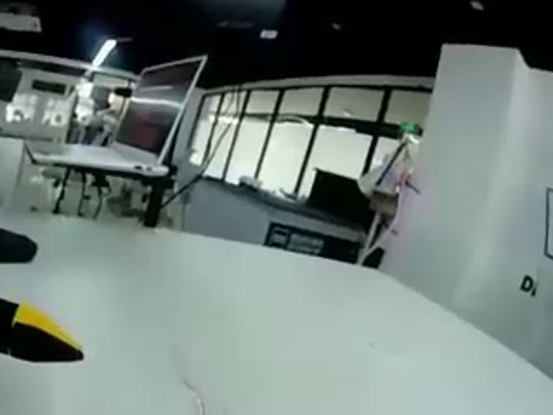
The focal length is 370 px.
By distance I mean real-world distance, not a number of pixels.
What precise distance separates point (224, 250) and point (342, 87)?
4.197 m

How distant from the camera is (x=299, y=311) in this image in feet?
1.832

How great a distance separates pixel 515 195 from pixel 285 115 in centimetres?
339.5

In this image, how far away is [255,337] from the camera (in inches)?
16.20

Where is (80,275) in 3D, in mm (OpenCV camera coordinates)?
(-251, 80, 415)

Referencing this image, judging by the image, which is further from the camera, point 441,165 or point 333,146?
point 333,146

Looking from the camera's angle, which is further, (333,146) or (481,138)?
(333,146)

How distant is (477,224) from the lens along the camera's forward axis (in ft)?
8.330

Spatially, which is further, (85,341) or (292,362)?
(292,362)

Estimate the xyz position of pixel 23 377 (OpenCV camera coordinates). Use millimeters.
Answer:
(-183, 118, 197)

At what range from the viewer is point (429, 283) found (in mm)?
2690

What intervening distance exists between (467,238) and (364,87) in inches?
95.44

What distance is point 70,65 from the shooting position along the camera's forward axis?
4.488 metres

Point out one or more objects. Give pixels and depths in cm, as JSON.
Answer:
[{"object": "monitor", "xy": [155, 108], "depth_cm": 79.3}]

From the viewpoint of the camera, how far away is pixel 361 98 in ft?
14.125

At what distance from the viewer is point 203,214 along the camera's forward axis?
299.9 cm

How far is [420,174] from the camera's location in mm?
2958

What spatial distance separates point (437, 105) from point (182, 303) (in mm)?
3183
